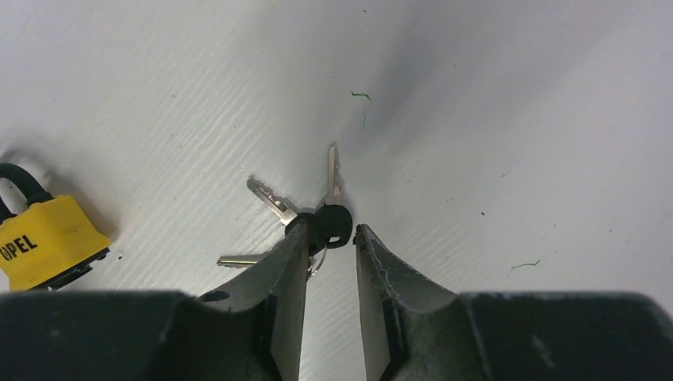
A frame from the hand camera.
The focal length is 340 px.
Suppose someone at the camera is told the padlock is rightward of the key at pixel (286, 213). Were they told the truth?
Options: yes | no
no
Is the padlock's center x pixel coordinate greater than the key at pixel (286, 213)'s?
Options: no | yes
no
